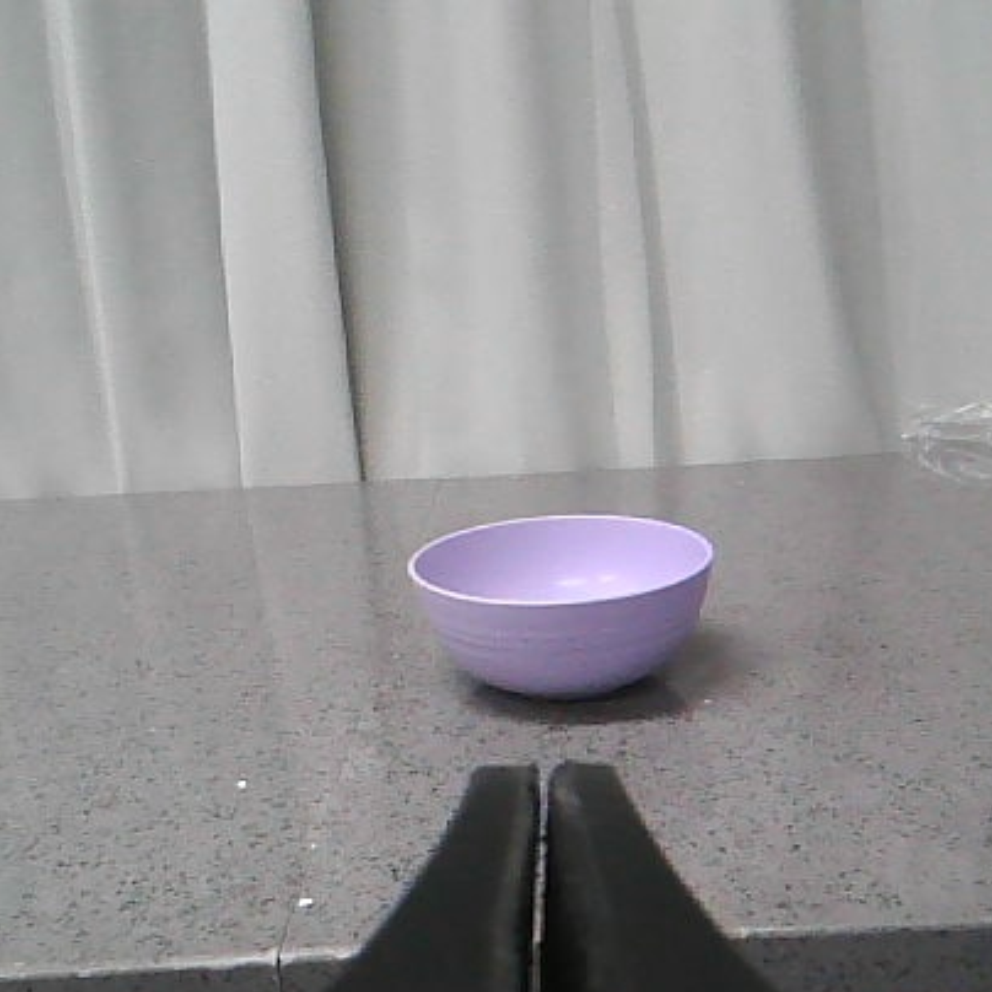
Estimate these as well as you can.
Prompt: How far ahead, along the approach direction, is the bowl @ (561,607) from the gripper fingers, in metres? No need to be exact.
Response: 0.33 m

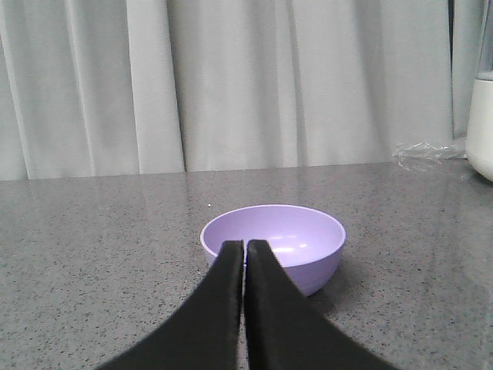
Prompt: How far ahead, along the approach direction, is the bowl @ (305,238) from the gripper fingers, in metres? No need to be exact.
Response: 0.24 m

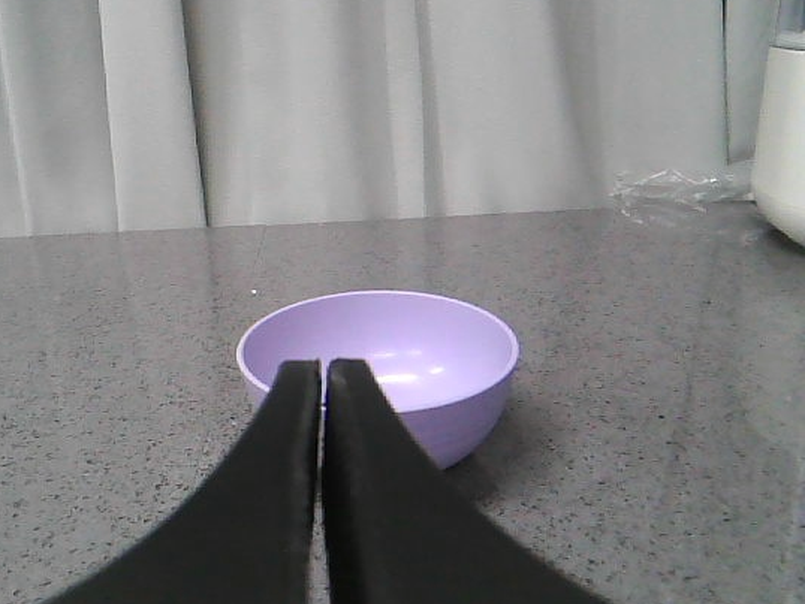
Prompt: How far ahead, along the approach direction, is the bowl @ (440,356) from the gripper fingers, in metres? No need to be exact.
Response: 0.24 m

